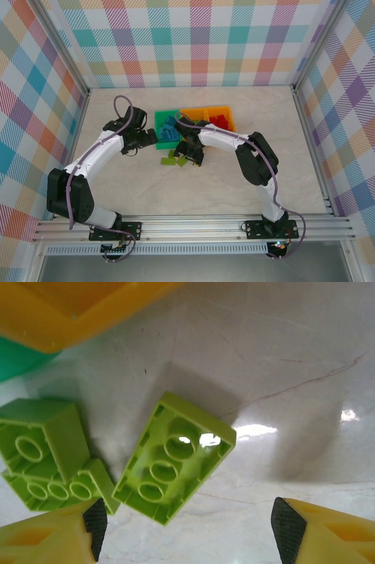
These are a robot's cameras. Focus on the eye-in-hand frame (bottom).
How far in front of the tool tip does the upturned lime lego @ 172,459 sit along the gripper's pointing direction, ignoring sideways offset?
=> 0.9 cm forward.
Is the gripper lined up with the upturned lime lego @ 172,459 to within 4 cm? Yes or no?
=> yes
